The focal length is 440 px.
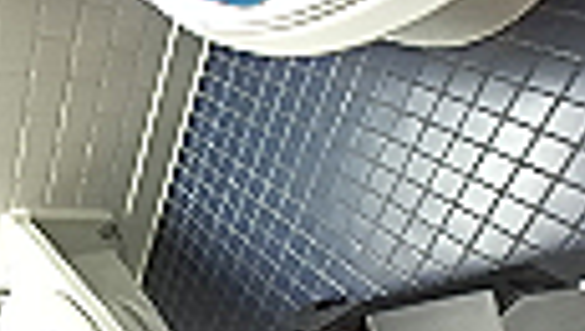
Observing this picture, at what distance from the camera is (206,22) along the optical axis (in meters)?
0.497

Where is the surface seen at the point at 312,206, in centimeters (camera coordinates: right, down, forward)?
(4.0, 8.6, 94.2)

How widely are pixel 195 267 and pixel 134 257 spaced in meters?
0.237

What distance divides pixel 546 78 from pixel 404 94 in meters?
0.210

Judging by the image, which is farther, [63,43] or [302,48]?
[63,43]

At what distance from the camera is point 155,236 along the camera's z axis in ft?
4.191

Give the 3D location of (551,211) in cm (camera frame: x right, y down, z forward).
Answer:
(37.4, 6.8, 69.9)

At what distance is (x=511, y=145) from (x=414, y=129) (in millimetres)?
151

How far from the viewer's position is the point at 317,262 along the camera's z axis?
940mm

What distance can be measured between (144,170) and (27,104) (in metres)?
0.364

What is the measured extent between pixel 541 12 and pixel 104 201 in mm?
989

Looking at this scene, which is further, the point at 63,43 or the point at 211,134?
the point at 211,134

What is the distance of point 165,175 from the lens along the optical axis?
121.8 cm

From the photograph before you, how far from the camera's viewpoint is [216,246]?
1122 millimetres

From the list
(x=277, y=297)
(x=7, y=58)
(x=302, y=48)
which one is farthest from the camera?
(x=277, y=297)

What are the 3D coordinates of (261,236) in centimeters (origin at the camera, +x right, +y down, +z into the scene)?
(-7.2, 16.6, 102.6)

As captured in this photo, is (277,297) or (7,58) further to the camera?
(277,297)

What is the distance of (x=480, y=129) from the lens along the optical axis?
753 mm

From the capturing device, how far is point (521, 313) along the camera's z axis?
1.564ft

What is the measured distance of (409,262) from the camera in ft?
2.718

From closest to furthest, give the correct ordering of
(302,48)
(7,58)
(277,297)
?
(302,48) → (7,58) → (277,297)

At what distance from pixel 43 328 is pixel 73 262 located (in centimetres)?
27.5

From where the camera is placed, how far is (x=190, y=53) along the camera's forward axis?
110.1 cm
